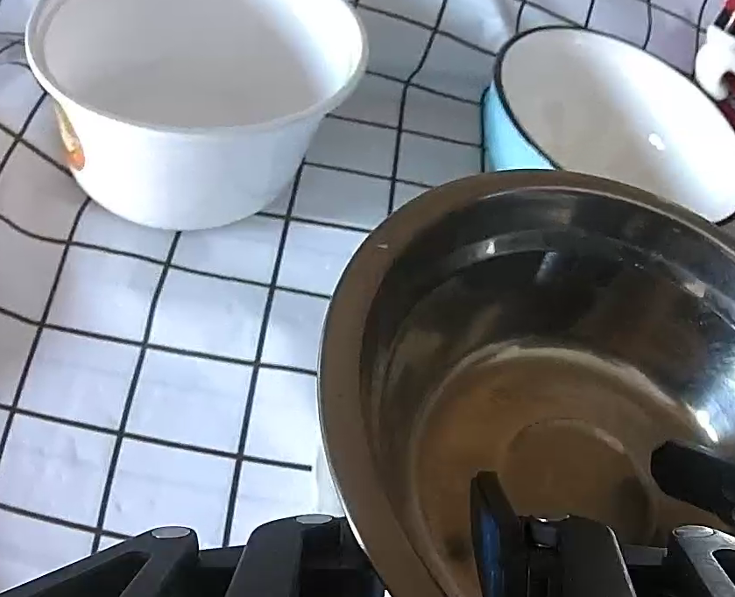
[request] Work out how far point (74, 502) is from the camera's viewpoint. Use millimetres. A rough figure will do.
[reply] 219 millimetres.
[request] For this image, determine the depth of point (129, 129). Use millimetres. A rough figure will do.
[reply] 216 millimetres.
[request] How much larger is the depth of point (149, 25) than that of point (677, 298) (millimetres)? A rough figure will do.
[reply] 106 millimetres.
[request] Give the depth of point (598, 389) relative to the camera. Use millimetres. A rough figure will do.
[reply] 196 millimetres.
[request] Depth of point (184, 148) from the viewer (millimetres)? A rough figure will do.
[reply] 227 millimetres.
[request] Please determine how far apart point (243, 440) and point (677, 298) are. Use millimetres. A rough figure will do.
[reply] 165 millimetres.
